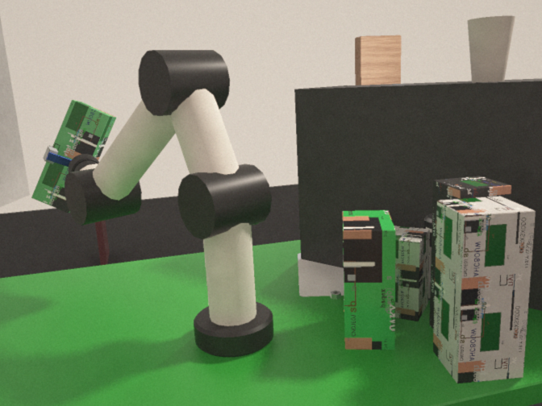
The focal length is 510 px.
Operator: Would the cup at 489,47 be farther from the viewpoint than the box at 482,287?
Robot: Yes
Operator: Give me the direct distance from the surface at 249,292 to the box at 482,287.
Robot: 290 millimeters
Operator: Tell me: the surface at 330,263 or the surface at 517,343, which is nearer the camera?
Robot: The surface at 517,343
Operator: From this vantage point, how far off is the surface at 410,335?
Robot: 691 millimeters
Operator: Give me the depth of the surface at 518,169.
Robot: 718 millimeters
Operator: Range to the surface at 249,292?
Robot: 675 millimeters
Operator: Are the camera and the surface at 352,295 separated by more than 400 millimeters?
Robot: Yes
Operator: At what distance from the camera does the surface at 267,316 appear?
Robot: 694 millimeters
